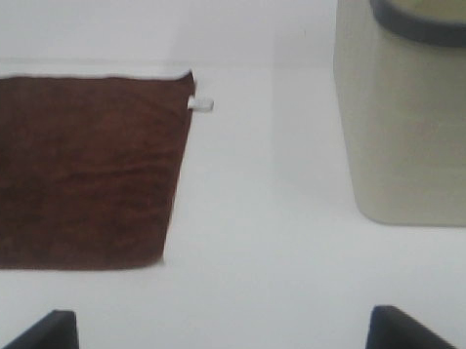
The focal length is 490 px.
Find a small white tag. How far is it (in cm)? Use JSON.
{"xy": [201, 104], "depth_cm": 64.4}
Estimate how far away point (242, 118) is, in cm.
62.1
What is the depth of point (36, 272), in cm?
46.2
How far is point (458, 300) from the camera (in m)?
0.424
